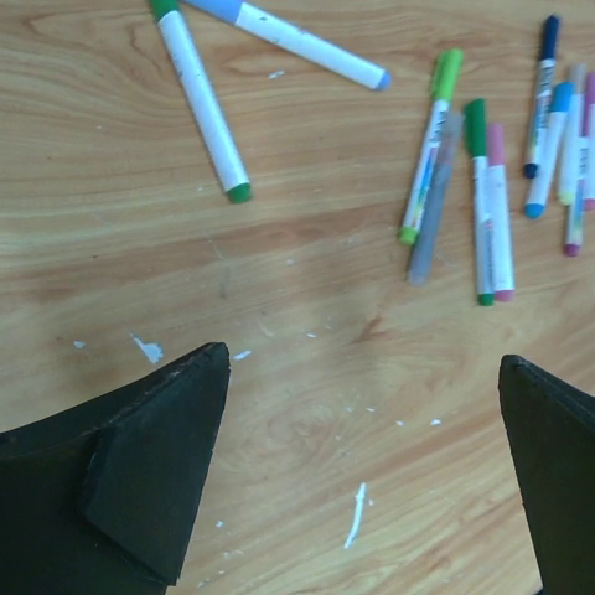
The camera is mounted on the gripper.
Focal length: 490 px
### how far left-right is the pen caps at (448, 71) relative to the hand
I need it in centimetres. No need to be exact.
right by 5

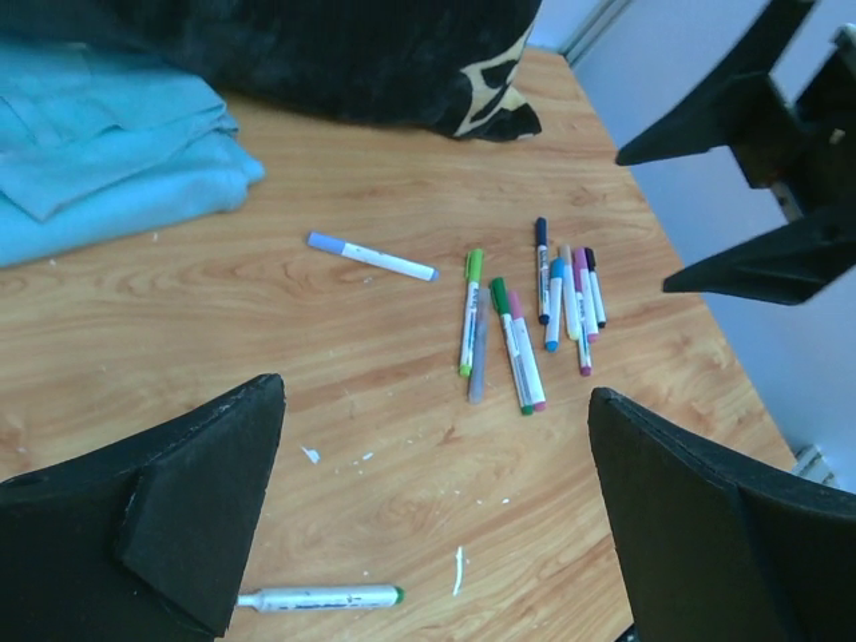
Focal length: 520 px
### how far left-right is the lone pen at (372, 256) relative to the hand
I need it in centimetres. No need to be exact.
left by 6

